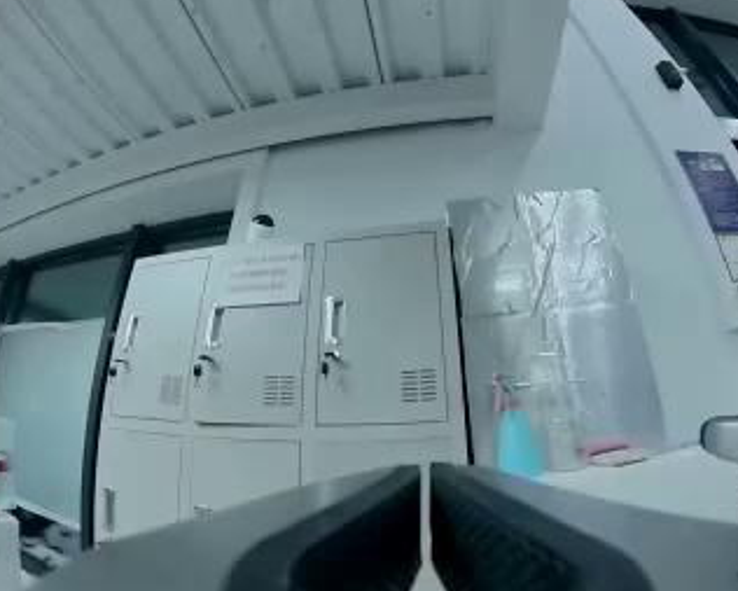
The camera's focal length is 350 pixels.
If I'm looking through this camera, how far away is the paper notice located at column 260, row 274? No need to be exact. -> It's about 84 centimetres away.
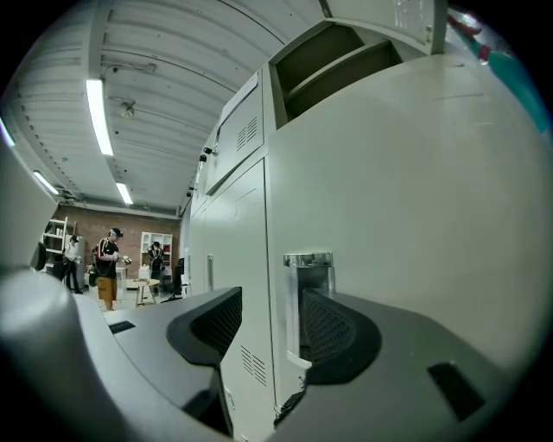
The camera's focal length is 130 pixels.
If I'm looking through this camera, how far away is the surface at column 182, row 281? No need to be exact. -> It's about 153 centimetres away.
